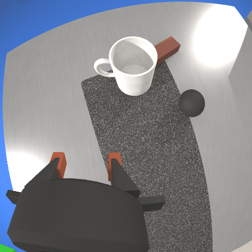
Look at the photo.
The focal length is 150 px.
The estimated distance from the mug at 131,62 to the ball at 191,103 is 15.9 cm.
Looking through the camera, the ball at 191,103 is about 25.8 cm away.
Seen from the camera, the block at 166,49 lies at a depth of 29.4 cm.
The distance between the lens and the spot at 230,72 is 31.2 cm.
